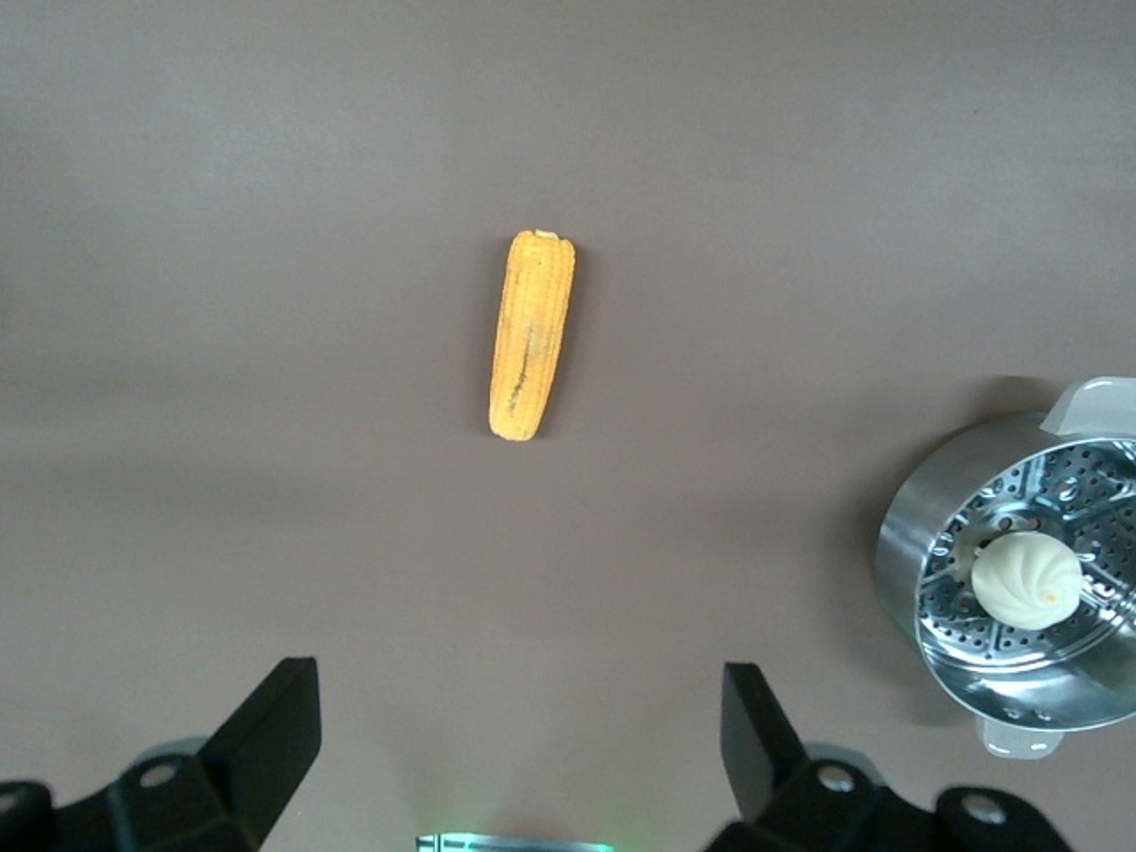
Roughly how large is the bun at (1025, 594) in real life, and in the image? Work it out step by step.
True span ≈ 7.9 cm
Edge pixels: (1025, 531), (1025, 631)
Apparent span = 631 − 531 = 100 px
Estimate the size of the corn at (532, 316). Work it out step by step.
True span ≈ 15.2 cm
Edge pixels: (512, 439), (546, 234)
Apparent span = √((546 − 512)² + (439 − 234)²) = 208 px
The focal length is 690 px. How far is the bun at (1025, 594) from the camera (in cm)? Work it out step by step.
Depth = focal length × true span ÷ apparent span = 690 × 7.9 ÷ 100 = 54.5 cm
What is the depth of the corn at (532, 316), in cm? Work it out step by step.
Depth = focal length × true span ÷ apparent span = 690 × 15.2 ÷ 208 = 50.4 cm
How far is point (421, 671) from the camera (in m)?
0.621
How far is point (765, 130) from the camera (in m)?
0.491
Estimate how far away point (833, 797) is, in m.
0.099
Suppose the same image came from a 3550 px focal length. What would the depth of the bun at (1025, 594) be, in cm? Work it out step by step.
Depth = focal length × true span ÷ apparent span = 3550 × 7.9 ÷ 100 = 280.4 cm
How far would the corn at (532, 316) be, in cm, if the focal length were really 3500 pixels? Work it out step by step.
Depth = focal length × true span ÷ apparent span = 3500 × 15.2 ÷ 208 = 255.8 cm
